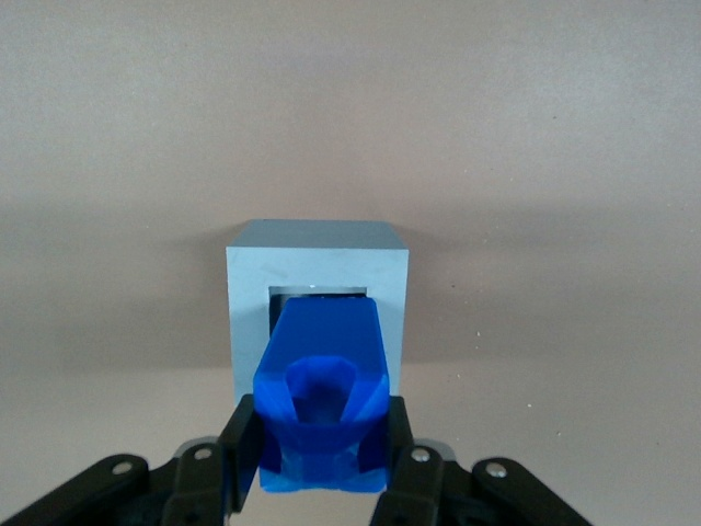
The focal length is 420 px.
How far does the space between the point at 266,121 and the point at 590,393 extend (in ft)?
1.06

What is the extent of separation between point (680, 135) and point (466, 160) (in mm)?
152

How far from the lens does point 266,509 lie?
0.35 meters

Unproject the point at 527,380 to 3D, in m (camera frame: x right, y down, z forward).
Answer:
(0.136, 0.093, 0.332)

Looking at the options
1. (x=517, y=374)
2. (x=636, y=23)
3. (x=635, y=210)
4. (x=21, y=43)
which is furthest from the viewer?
(x=517, y=374)

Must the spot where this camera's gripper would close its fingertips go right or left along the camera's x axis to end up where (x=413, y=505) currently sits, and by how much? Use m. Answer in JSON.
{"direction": "right", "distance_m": 0.021}

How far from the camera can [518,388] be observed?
0.33 m

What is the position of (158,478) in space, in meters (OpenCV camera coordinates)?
(-0.048, 0.053, 0.102)

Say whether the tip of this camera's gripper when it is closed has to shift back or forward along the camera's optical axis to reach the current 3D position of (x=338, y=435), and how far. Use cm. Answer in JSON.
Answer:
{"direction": "back", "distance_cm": 2.4}

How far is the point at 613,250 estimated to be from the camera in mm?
307

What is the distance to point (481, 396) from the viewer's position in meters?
0.33

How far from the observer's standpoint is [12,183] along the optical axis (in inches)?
10.27

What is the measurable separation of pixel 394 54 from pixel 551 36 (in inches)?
3.95

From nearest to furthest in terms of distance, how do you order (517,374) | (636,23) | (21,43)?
1. (21,43)
2. (636,23)
3. (517,374)

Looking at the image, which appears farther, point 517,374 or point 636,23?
point 517,374

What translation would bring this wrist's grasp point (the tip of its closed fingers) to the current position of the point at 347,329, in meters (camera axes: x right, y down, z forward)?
(0.007, -0.027, 0.018)

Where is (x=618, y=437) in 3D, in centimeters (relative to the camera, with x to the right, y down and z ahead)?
(22.3, 14.8, 35.5)

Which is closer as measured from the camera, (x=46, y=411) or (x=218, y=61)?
(x=218, y=61)

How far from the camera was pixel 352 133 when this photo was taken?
270 mm

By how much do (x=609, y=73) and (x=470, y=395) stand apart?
0.809ft

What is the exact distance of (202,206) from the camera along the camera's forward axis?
0.28 metres

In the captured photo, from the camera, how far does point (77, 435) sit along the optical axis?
0.31m

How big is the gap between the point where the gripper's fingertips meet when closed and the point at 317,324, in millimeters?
36

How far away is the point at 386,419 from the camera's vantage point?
13.6 cm

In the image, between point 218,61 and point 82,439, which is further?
point 82,439

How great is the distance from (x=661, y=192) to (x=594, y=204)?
0.05m

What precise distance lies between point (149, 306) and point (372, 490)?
21.7 centimetres
